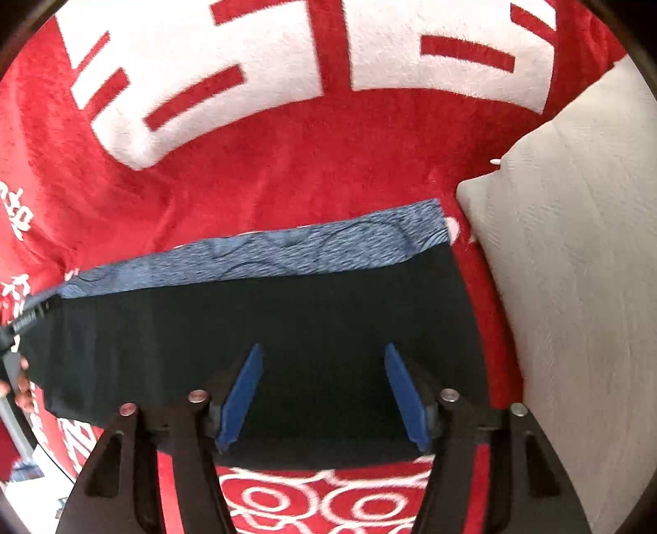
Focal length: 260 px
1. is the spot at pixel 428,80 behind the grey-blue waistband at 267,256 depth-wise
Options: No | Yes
No
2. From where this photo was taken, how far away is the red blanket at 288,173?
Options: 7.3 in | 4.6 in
7.3 in
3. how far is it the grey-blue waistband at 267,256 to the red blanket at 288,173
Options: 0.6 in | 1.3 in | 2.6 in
2.6 in
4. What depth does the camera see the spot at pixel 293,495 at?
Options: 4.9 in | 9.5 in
4.9 in
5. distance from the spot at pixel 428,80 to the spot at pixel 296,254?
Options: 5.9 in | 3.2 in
5.9 in
